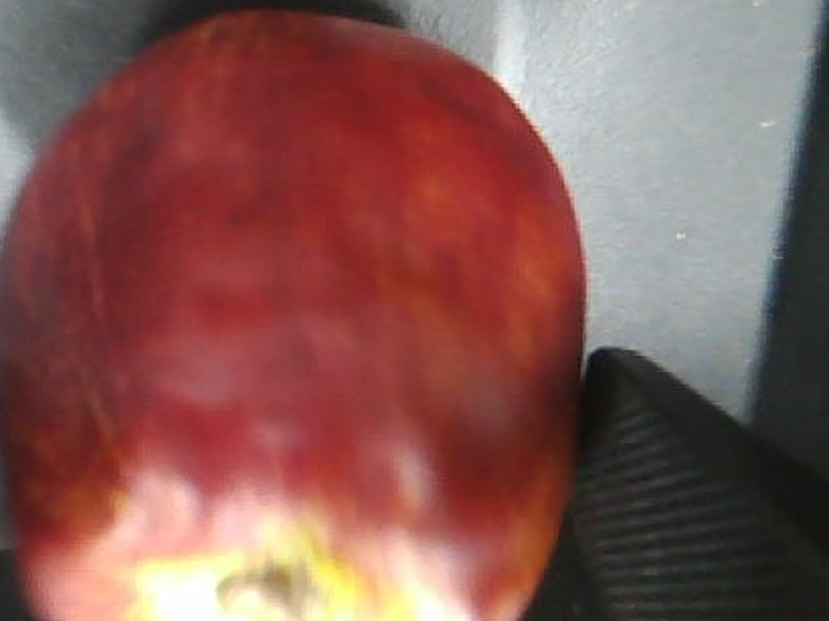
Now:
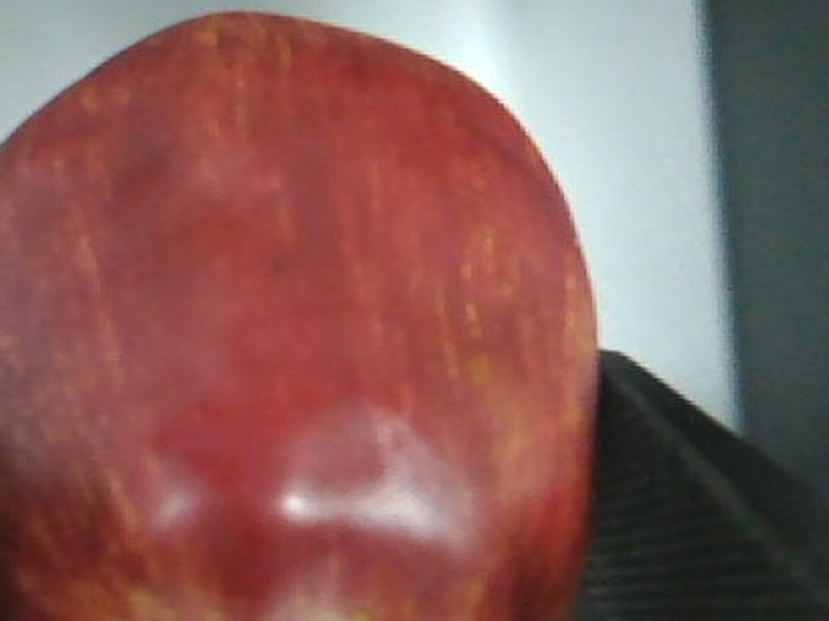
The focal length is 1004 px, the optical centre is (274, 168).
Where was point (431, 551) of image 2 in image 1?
moved
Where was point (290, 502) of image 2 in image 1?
moved
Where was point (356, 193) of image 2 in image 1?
moved
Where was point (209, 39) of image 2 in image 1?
moved
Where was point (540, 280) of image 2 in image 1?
moved
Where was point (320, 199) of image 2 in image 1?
moved
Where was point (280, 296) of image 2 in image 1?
moved
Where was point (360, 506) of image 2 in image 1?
moved
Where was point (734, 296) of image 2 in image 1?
[803, 169]
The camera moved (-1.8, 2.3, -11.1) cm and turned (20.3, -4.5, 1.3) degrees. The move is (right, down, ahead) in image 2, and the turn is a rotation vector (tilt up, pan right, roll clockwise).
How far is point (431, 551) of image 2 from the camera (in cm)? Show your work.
In image 1: it moved, so can't triangulate
Depth ≈ 8.7 cm
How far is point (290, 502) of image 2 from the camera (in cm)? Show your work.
In image 1: it moved, so can't triangulate
Depth ≈ 8.4 cm
